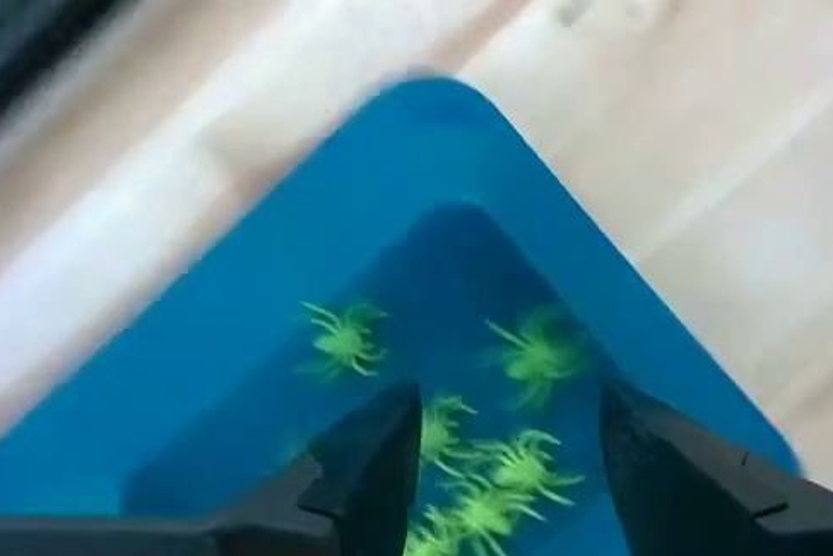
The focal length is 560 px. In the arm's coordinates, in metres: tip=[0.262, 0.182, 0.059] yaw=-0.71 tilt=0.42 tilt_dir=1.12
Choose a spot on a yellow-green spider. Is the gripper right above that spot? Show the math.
Yellow-green spider: at (520, 459)
Where the gripper would land: (522, 385)
Error right in the picture: about -0.001 m
Error up in the picture: about -0.023 m
Picture right, in the arm's axes = (cos(yaw), sin(yaw)) = (cos(-0.71), sin(-0.71)) = (0.758, -0.652)
Picture up, in the arm's axes = (-sin(yaw), cos(yaw)) = (0.652, 0.758)
Move = error right * picture right + error up * picture up = -0.001 * (0.758, -0.652) + (-0.023) * (0.652, 0.758) = (-0.016, -0.017) m
Goal = tip + move = (0.262, 0.182) + (-0.016, -0.017) = (0.246, 0.165) m
Distance to move = sqrt((-0.016)^2 + (-0.017)^2) = 0.023 m
Lined up (within 0.02 m)? 0.023 >= 0.02, so no
